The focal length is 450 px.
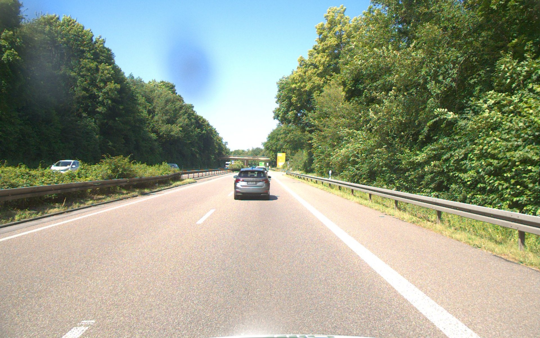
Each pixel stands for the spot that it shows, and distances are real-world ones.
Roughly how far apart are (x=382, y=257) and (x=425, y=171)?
970 centimetres

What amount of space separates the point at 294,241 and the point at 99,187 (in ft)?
41.4

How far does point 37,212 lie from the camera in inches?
535

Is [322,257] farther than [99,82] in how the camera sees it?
No

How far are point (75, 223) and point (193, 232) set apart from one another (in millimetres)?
3713

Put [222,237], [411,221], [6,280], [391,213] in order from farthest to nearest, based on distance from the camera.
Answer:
[391,213] > [411,221] > [222,237] > [6,280]

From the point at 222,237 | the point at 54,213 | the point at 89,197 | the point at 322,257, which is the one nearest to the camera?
the point at 322,257

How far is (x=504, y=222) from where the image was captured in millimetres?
9050

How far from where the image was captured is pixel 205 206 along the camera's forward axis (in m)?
17.3

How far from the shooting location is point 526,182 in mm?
10832

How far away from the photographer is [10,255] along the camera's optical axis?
7.89 m

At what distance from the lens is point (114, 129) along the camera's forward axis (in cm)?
7077

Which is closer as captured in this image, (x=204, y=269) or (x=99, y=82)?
(x=204, y=269)

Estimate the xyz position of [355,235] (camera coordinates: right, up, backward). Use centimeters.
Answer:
(185, -151, -1040)

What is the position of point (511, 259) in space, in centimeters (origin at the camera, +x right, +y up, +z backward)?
(407, -152, -780)

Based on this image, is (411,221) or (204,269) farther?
(411,221)

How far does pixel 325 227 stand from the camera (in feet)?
38.3

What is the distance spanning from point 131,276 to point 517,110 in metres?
11.2

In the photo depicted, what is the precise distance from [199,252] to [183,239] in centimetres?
161

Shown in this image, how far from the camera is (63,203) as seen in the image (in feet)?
53.4

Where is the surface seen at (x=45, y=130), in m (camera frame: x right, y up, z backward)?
(-25.36, 3.73, -50.22)

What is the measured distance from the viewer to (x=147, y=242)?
9.20m

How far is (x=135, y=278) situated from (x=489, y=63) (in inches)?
552
